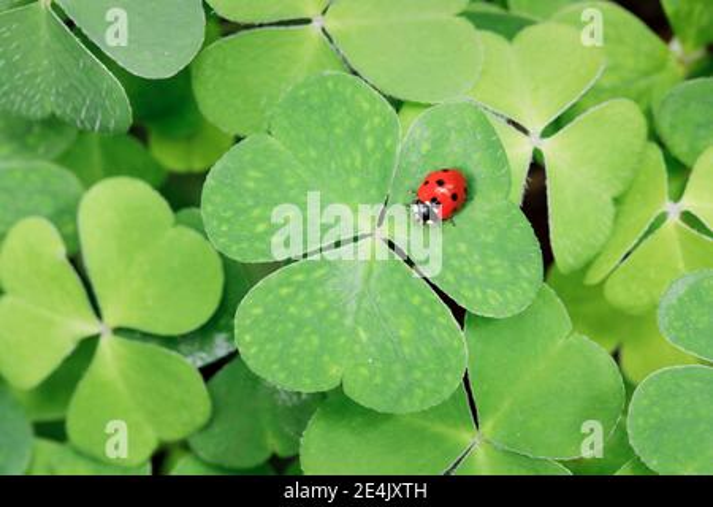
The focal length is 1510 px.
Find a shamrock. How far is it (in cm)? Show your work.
Location: (368, 289)
Edge pixels: (301, 83), (428, 406)
Span in pixels = √((428 − 301)² + (406 − 83)²) = 347 px
Physical span ≈ 4.2 cm
Depth = focal length × physical span ÷ span in pixels = 1510 × 4.2 ÷ 347 = 18.3 cm
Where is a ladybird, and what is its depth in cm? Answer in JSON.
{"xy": [441, 197], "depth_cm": 17.7}
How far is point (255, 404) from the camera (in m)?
0.202
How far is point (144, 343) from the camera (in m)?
0.200
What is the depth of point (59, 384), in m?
0.213
